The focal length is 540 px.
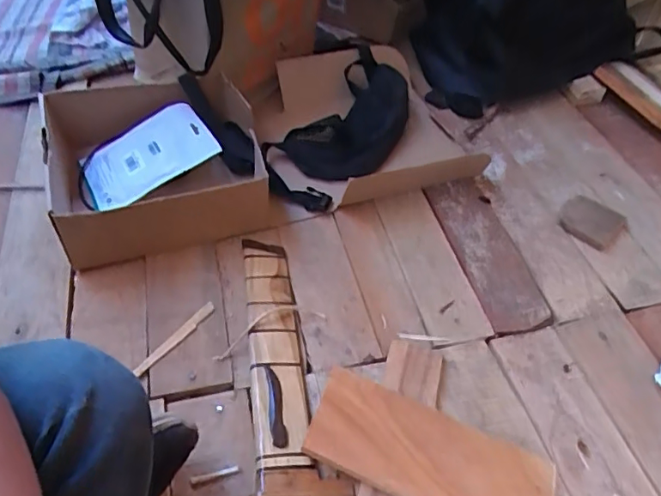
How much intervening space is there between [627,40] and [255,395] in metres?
0.977

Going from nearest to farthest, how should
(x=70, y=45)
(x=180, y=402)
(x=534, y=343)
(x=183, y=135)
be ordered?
(x=180, y=402) → (x=534, y=343) → (x=183, y=135) → (x=70, y=45)

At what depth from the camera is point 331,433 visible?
52.1 cm

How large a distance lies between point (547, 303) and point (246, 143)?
52.0cm

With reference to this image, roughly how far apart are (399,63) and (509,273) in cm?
52.4

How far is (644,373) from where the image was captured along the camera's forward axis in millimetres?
620

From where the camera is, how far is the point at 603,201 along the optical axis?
80.1 cm

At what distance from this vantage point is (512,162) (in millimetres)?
884

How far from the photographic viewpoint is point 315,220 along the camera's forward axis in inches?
30.50

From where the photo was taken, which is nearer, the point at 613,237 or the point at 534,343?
the point at 534,343

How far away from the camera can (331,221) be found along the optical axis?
77.6cm

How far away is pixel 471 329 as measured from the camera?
651 millimetres

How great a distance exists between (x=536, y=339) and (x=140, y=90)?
71.4 cm

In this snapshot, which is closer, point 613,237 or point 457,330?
point 457,330

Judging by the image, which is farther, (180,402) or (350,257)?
(350,257)

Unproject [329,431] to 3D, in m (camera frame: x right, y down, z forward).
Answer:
(-0.001, 0.179, 0.523)

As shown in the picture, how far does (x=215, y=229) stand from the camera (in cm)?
71.9

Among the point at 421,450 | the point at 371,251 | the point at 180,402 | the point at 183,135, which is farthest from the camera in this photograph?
the point at 183,135

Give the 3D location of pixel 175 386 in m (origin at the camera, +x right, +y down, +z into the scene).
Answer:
(-0.171, 0.153, 0.592)

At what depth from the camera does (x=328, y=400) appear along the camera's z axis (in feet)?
1.773

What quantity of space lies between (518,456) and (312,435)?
0.198 m

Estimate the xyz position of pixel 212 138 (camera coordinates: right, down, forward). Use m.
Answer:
(-0.179, -0.166, 0.814)

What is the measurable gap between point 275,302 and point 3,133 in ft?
2.063
